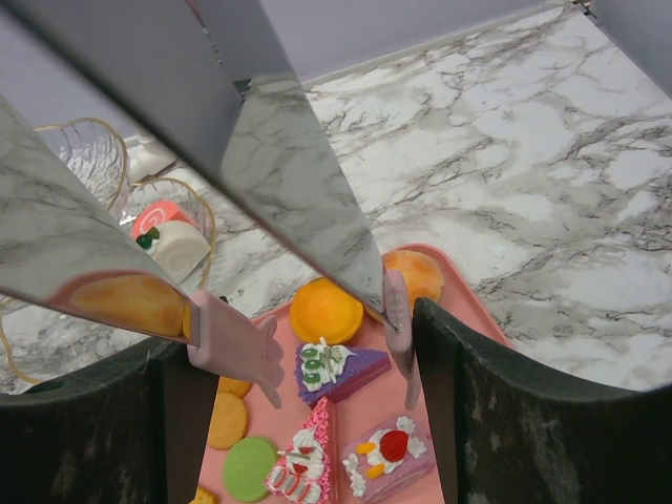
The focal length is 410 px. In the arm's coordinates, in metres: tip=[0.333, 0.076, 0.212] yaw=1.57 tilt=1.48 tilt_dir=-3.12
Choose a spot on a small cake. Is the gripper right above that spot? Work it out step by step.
Small cake: at (391, 456)
Going straight down, the gripper lands at: (389, 413)
Offset right in the image ≈ 0.000 m
Offset up in the image ≈ -0.028 m
Image right, in the arm's axes = (cos(yaw), sin(yaw)) = (cos(1.57), sin(1.57)) = (0.001, 1.000)
Image up, in the arm's axes = (-sin(yaw), cos(yaw)) = (-1.000, 0.001)
Move = offset right · image right + offset up · image up = 0.000 · (0.001, 1.000) + (-0.028) · (-1.000, 0.001) = (0.028, 0.000) m
Target = tip + move = (0.333, 0.076) + (0.028, 0.000) = (0.361, 0.076) m
Distance to move = √(0.028² + 0.000²) = 0.028 m
Lined up (within 0.02 m)? 0.028 ≥ 0.02, so no
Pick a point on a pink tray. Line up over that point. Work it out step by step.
Pink tray: at (372, 404)
Going straight down, the gripper lands at: (389, 413)
Offset right in the image ≈ -0.019 m
Offset up in the image ≈ 0.017 m
Image right, in the arm's axes = (cos(yaw), sin(yaw)) = (cos(1.57), sin(1.57)) = (0.001, 1.000)
Image up, in the arm's axes = (-sin(yaw), cos(yaw)) = (-1.000, 0.001)
Move = offset right · image right + offset up · image up = -0.019 · (0.001, 1.000) + 0.017 · (-1.000, 0.001) = (-0.017, -0.019) m
Target = tip + move = (0.333, 0.076) + (-0.017, -0.019) = (0.316, 0.057) m
Distance to move = √((-0.017)² + (-0.019)²) = 0.025 m
Lined up before moving (within 0.02 m)? 0.025 ≥ 0.02, so no
